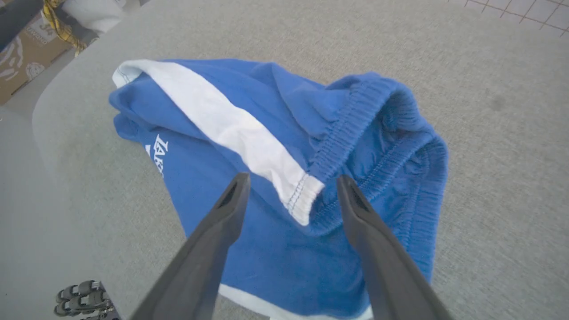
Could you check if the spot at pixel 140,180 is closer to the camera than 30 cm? yes
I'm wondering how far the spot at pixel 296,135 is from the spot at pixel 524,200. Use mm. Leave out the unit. 157
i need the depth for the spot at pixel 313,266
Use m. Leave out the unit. 0.133
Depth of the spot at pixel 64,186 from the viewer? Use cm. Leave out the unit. 24.5
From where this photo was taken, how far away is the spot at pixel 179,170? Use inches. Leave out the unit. 7.5
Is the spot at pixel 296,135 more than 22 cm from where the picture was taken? no
